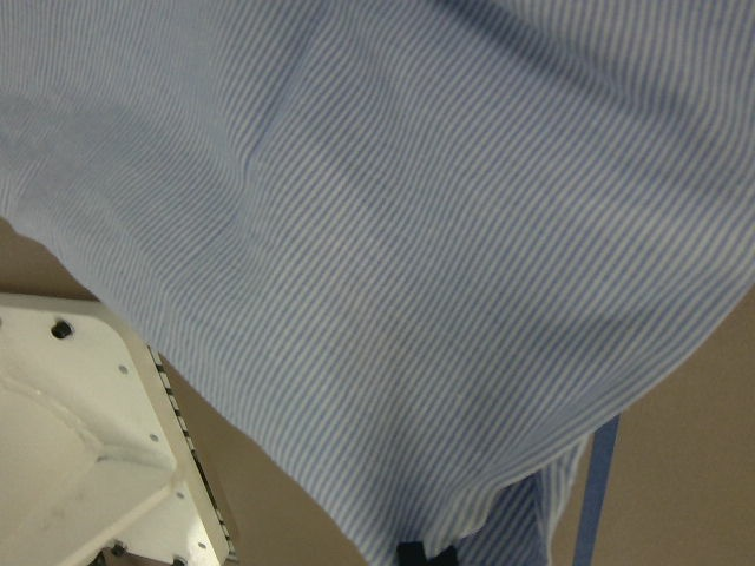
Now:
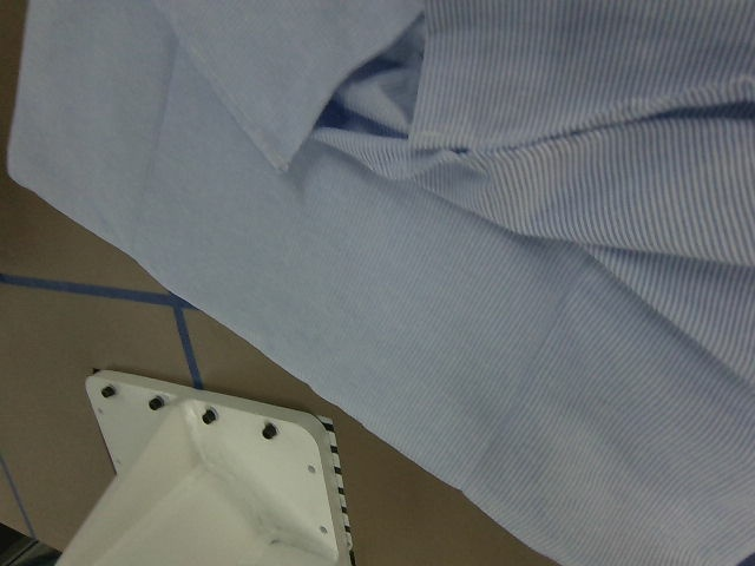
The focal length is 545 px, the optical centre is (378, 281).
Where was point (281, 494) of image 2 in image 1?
[98, 404]
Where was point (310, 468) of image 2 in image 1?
[122, 368]
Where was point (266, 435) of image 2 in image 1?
[59, 335]
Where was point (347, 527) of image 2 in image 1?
[185, 432]
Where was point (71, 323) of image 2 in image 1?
out of view
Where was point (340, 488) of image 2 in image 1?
[167, 389]
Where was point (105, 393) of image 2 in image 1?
out of view
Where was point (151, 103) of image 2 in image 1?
out of view
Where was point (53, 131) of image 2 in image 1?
out of view
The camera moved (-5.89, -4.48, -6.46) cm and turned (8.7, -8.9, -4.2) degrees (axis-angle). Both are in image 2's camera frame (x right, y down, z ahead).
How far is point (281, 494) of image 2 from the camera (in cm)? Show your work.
Match in image 1: (98, 404)
Lens distortion: small
With the camera's turn undone = (98, 404) rotated by (-8.7, 8.9, 4.2) degrees = (178, 466)
Disparity in x = 178 - 281 = -103 px
Pixels from centre = 178 - 378 = -200 px
Depth = (focal length * move right - pixels from centre * move ahead) / disparity = (545 * (-5.89) - (-200) * (-6.46)) / (-103) = (-3210.05 - 1292) / (-103) = -4502.05 / (-103) = 43.7 cm
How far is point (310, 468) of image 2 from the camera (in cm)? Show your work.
Match in image 1: (122, 368)
Lens distortion: small
With the camera's turn undone = (122, 368) rotated by (-8.7, 8.9, 4.2) degrees = (204, 432)
Disparity in x = 204 - 310 = -106 px
Pixels from centre = 204 - 378 = -174 px
Depth = (focal length * move right - pixels from centre * move ahead) / disparity = (545 * (-5.89) - (-174) * (-6.46)) / (-106) = (-3210.05 - 1124.04) / (-106) = -4334.09 / (-106) = 40.9 cm
